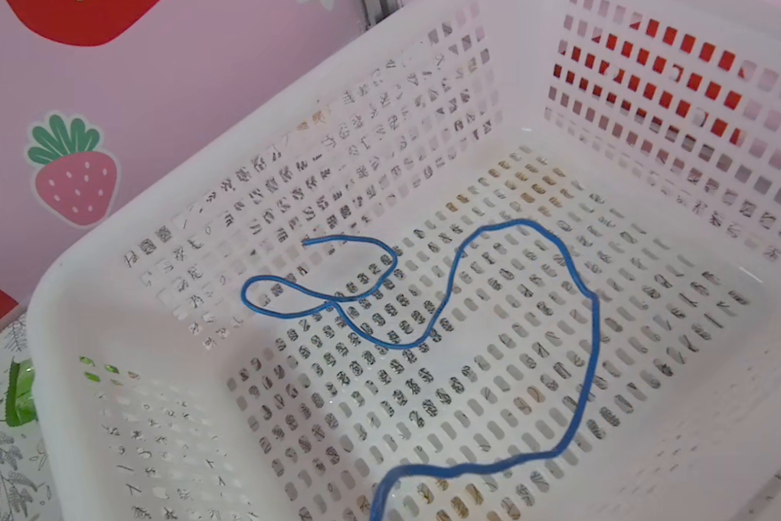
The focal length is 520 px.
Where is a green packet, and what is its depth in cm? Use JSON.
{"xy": [18, 391], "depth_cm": 35.0}
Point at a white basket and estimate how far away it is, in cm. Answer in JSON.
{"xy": [779, 191], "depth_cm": 24.7}
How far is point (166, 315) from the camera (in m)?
0.296
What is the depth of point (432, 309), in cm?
31.6
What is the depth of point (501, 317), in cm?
30.2
